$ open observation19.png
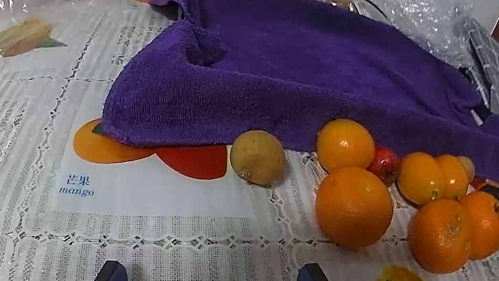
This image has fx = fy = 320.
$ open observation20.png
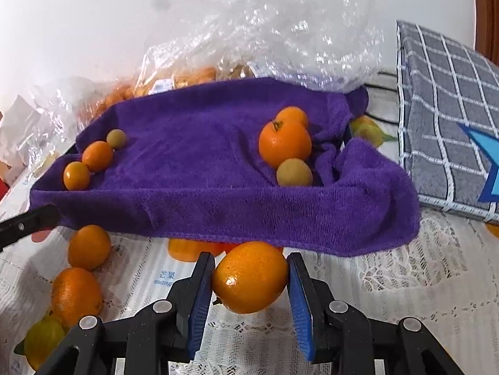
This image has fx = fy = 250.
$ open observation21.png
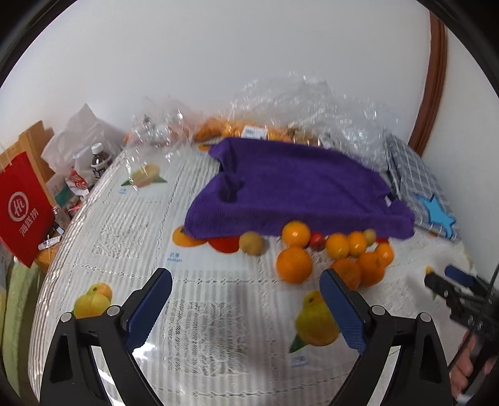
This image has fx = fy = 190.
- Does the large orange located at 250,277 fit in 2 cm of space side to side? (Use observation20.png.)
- No.
